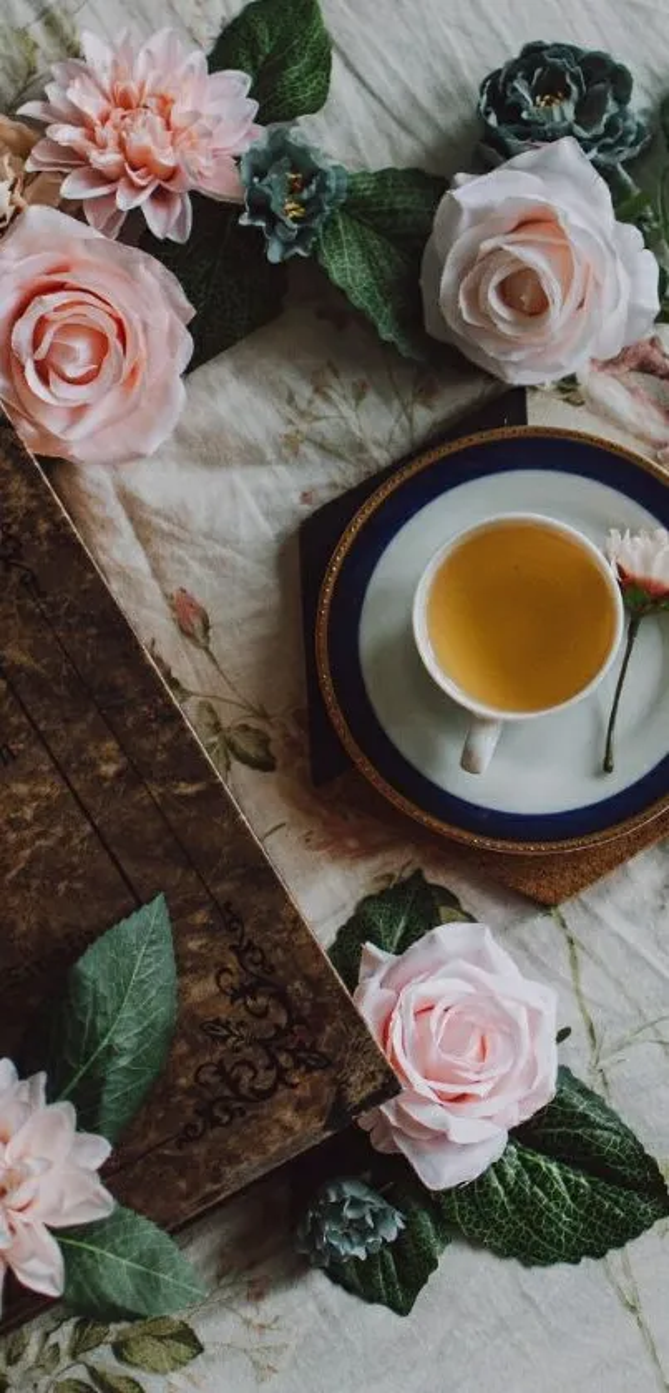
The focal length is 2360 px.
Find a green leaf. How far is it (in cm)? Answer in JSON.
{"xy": [117, 1021], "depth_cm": 87.1}
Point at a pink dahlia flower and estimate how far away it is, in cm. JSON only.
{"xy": [143, 131], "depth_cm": 96.2}
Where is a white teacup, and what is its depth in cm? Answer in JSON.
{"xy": [470, 703], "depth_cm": 94.7}
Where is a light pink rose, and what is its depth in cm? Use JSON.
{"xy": [457, 1050], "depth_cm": 93.3}
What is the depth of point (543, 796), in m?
0.97
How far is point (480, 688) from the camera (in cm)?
96.8
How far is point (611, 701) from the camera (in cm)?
97.9
